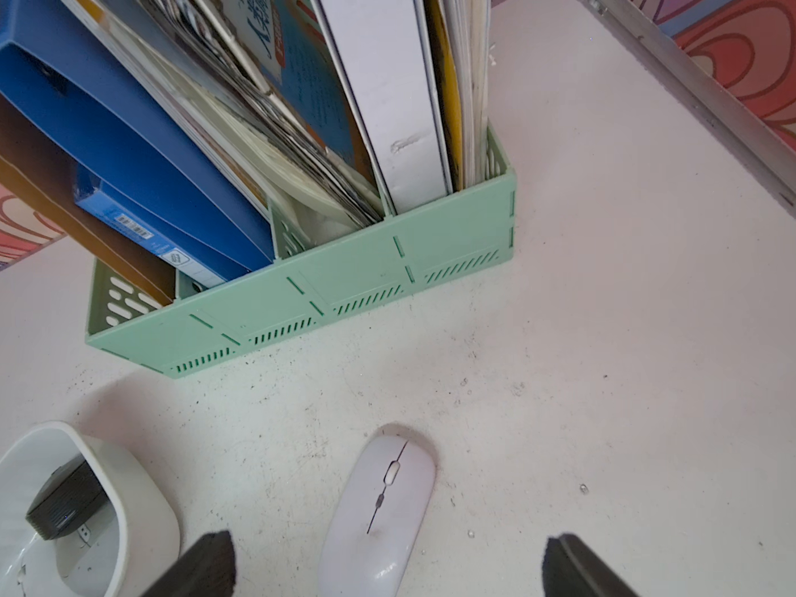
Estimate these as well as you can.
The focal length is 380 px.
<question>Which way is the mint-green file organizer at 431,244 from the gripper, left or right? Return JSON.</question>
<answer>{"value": "right"}</answer>
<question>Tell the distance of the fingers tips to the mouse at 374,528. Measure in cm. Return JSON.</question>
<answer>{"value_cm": 16.7}</answer>
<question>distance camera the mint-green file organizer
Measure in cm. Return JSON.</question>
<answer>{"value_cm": 27.6}</answer>
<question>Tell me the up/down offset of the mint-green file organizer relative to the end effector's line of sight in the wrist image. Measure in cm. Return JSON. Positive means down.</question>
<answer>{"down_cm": -2.2}</answer>
